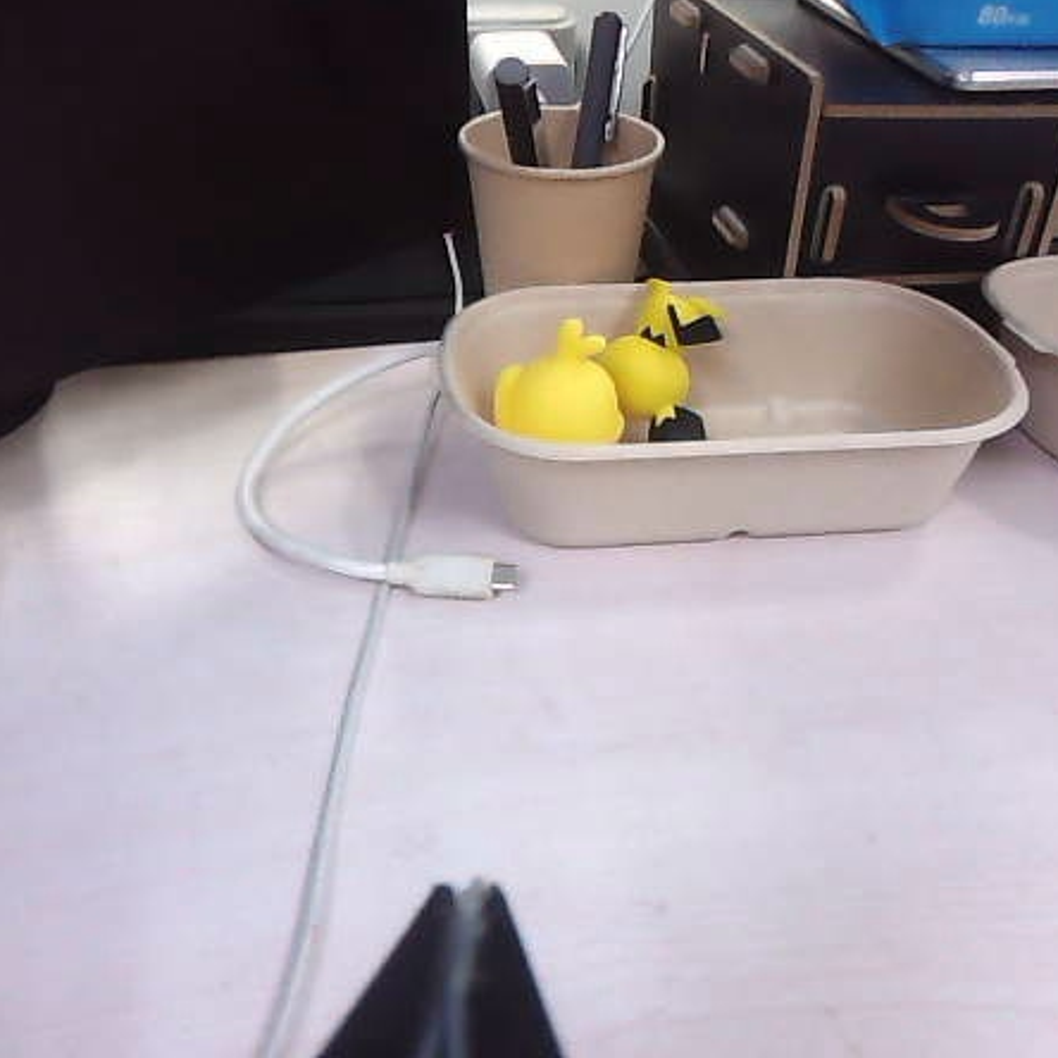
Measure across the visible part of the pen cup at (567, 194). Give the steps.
Physical size ≈ 6.2 cm
Edge pixels: (475, 203), (648, 188)
Size in the image = √((648 - 475)² + (203 - 188)²) = 174 px
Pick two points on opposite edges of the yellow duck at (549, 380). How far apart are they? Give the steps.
Physical size ≈ 3.7 cm
Edge pixels: (499, 380), (611, 380)
Size in the image = 611 - 499 = 112 px
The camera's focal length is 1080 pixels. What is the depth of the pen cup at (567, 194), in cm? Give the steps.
Depth = focal length · physical size / size in the image = 1080 · 6.2 / 174 = 38.5 cm
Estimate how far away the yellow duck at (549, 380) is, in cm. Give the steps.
Depth = focal length · physical size / size in the image = 1080 · 3.7 / 112 = 35.7 cm
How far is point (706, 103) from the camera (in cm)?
46.0
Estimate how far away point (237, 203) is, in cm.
35.0
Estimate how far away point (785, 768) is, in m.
0.27
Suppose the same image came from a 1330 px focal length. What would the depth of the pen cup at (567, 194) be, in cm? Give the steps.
Depth = focal length · physical size / size in the image = 1330 · 6.2 / 174 = 47.4 cm
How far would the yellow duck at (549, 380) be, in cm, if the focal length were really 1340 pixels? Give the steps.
Depth = focal length · physical size / size in the image = 1340 · 3.7 / 112 = 44.3 cm
